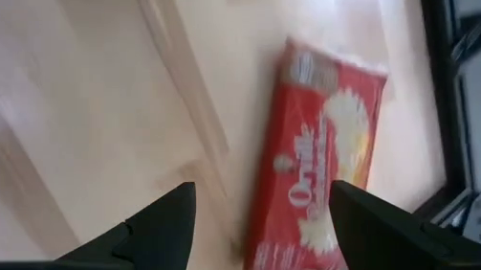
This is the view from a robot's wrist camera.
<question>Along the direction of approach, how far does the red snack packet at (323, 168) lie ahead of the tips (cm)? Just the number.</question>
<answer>10.8</answer>
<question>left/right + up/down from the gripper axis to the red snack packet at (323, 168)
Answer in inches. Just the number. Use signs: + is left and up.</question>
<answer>(-1.9, -1.5)</answer>
